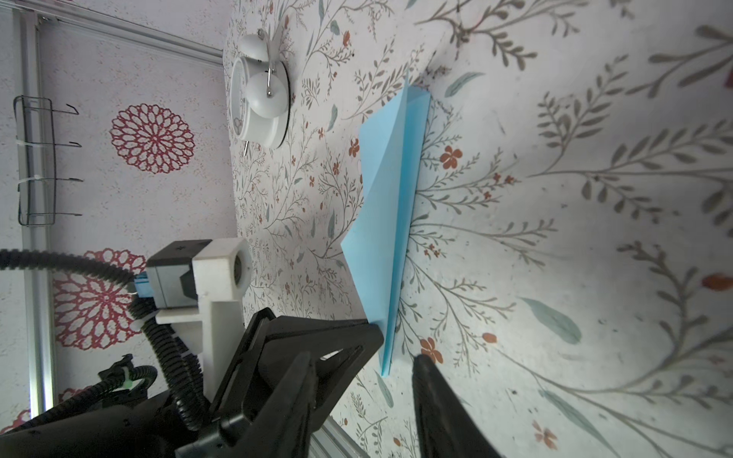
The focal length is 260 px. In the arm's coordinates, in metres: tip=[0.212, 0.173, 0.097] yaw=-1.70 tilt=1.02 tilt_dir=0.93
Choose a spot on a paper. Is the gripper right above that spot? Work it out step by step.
Paper: at (380, 271)
Going straight down, the gripper lands at: (487, 314)
Offset right in the picture ~ -0.053 m
Offset up in the picture ~ 0.018 m
Picture right, in the arm's axes = (cos(yaw), sin(yaw)) = (cos(-1.70), sin(-1.70)) = (-0.129, -0.992)
Picture up, in the arm's axes = (-sin(yaw), cos(yaw)) = (0.992, -0.129)
Move = offset right * picture right + offset up * picture up = -0.053 * (-0.129, -0.992) + 0.018 * (0.992, -0.129) = (0.025, 0.050) m
Goal = tip + move = (0.212, 0.173) + (0.025, 0.050) = (0.237, 0.223) m
Length of the move = sqrt(0.025**2 + 0.050**2) = 0.056 m
Lined up (within 0.02 m)? 0.056 >= 0.02, so no
